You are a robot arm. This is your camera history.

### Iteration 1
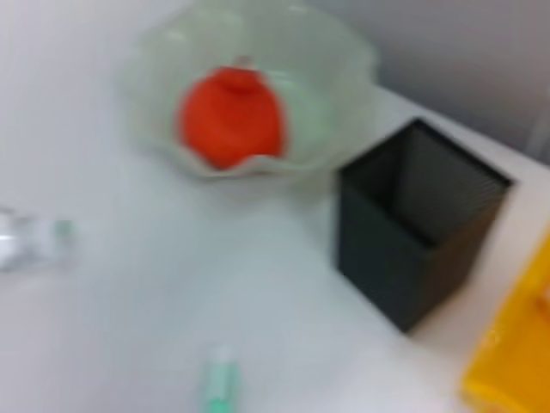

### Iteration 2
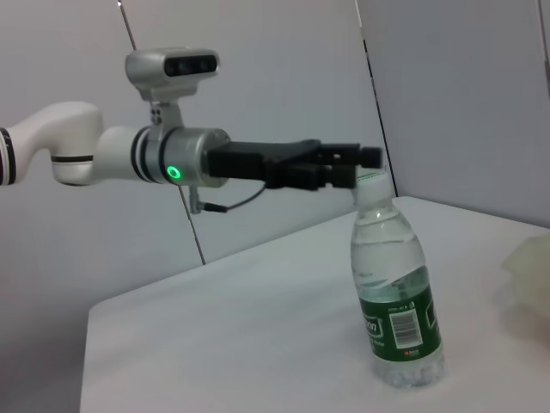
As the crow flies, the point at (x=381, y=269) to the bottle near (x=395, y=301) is 1.1 inches.
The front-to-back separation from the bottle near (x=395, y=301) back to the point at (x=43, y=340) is 17.3 inches.
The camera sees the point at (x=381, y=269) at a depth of 16.2 inches.
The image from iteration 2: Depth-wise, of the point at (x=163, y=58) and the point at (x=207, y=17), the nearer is the point at (x=163, y=58).

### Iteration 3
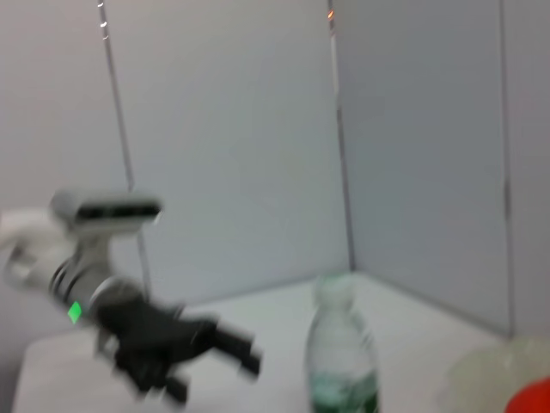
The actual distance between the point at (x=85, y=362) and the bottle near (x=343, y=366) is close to 18.7 inches.
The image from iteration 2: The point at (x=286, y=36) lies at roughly 36.0 inches from the camera.
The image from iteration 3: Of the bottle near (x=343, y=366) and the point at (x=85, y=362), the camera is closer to the bottle near (x=343, y=366).
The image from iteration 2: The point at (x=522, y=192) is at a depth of 28.0 inches.
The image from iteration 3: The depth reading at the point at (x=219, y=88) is 35.6 inches.
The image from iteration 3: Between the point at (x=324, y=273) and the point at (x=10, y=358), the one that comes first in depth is the point at (x=10, y=358).
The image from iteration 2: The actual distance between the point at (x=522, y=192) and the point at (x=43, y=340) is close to 30.0 inches.
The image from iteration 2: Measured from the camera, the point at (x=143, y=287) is 34.5 inches away.
